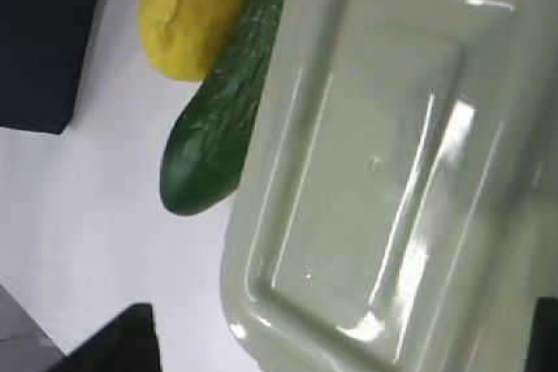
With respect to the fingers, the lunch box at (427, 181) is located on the right.
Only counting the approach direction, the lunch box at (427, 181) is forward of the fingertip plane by 1.6 in.
